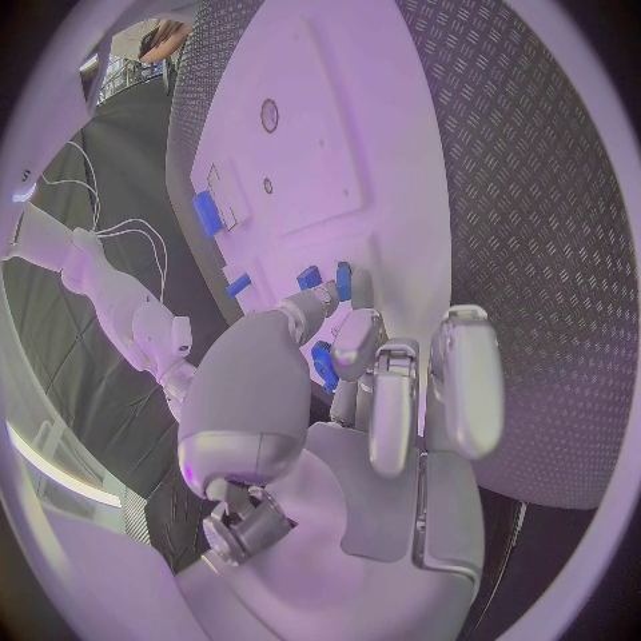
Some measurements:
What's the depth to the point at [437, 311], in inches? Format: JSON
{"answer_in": 4.4}

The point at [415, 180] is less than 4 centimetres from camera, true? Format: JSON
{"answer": false}

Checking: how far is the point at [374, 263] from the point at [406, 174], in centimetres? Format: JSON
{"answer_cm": 5.3}

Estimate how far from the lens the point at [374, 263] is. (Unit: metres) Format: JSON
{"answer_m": 0.122}

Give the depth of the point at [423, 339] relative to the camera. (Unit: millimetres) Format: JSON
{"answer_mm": 132}

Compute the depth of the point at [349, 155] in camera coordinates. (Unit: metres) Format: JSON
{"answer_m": 0.090}

